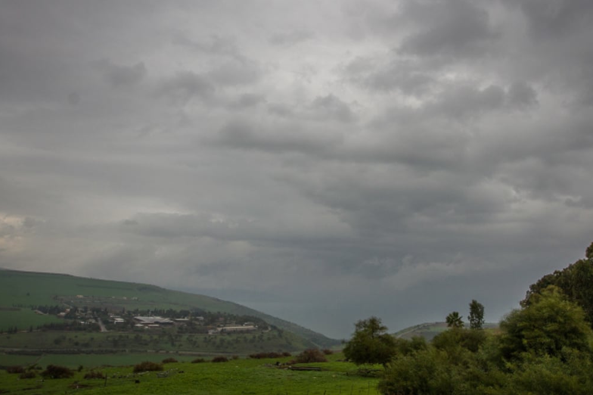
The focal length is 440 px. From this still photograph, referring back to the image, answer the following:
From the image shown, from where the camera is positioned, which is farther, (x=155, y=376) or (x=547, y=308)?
(x=155, y=376)

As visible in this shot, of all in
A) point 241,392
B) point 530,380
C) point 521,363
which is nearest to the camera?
point 530,380

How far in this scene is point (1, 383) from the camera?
7751cm

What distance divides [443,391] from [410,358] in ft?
11.9

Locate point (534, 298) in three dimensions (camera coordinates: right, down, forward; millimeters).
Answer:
(22436, 9428, 40395)

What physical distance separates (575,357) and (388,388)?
44.0 feet

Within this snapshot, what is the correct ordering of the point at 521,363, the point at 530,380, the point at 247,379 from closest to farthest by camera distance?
1. the point at 530,380
2. the point at 521,363
3. the point at 247,379

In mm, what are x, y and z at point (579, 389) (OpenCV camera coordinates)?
(16849, 11385, 25523)

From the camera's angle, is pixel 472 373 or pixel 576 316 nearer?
pixel 472 373

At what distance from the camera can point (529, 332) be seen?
36951 millimetres

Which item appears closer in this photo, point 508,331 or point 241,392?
point 508,331

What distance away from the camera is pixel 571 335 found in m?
36.8

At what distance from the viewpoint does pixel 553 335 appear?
36.6 meters

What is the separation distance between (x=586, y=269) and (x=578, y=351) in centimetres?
4864

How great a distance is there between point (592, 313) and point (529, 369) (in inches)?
2280

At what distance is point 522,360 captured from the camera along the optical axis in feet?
120

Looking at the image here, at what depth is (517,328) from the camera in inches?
1516

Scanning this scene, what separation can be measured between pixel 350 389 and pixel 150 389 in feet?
88.0

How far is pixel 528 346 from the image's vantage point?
36.9 metres

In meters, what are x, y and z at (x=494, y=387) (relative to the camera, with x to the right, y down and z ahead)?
(13.01, 12.41, 28.35)

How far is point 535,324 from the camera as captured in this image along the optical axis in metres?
37.4

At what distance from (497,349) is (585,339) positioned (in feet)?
23.1

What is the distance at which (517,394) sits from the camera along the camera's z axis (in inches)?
1042
